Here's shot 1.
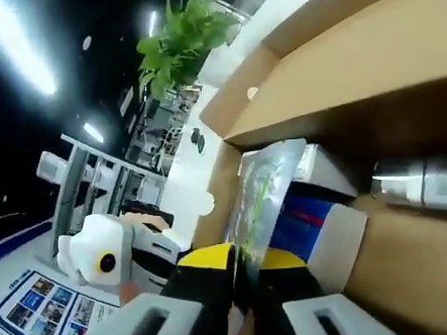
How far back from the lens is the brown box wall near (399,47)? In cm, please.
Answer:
7
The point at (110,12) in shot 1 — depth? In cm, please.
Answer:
226
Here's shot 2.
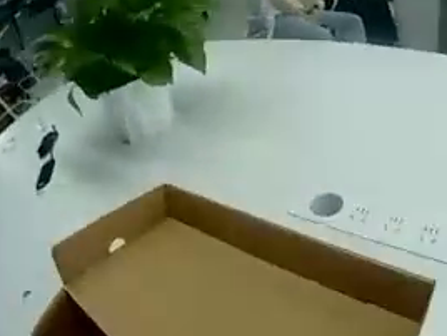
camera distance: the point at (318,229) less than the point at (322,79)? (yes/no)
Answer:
Yes
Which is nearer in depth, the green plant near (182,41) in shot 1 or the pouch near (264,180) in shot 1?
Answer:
pouch
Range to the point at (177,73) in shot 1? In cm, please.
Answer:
56
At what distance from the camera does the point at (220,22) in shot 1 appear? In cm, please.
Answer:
49
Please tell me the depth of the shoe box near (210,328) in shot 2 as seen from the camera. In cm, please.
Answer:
25
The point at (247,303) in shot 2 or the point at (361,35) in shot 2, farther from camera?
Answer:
point at (361,35) in shot 2
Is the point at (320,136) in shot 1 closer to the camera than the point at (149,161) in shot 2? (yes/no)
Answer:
Yes
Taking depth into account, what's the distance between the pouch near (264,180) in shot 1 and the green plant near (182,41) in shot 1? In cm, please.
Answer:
55
